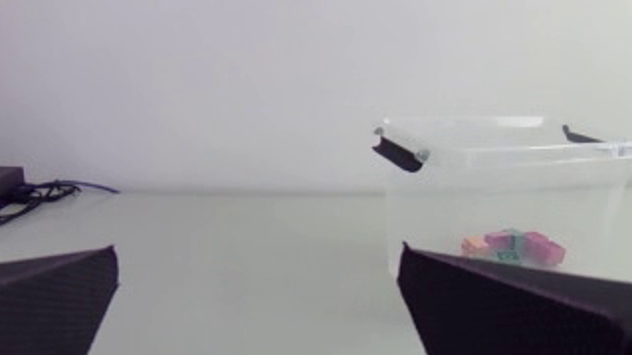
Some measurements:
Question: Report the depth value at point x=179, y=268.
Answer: ~518 millimetres

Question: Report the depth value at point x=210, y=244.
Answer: ~592 millimetres

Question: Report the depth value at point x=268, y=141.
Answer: ~793 millimetres

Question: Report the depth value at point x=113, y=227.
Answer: ~627 millimetres

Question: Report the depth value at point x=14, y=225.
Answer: ~598 millimetres

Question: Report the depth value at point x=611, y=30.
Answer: ~768 millimetres

